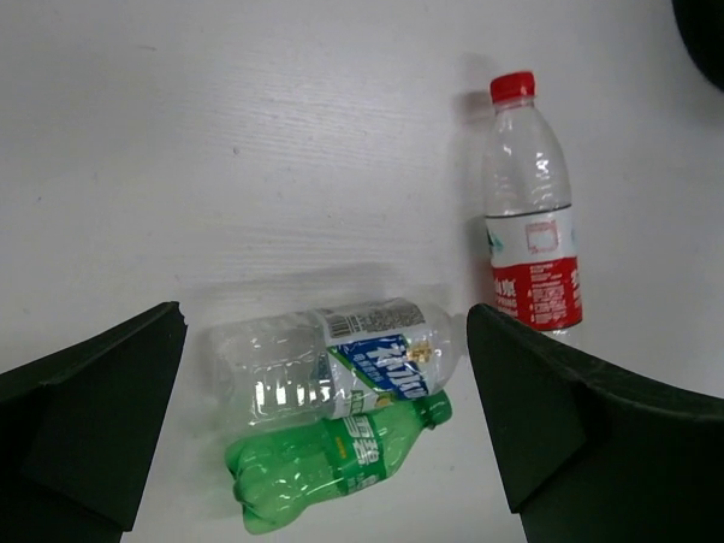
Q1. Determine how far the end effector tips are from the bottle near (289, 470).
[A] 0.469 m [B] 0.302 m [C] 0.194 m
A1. [C] 0.194 m

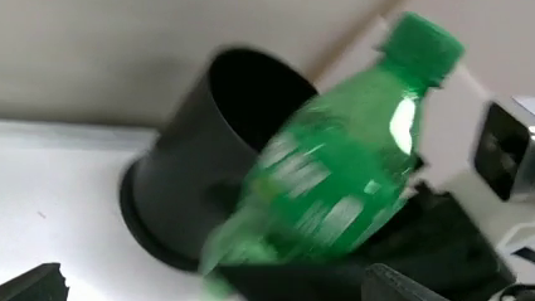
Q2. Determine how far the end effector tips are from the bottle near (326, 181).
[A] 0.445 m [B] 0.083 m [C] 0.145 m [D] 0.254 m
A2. [B] 0.083 m

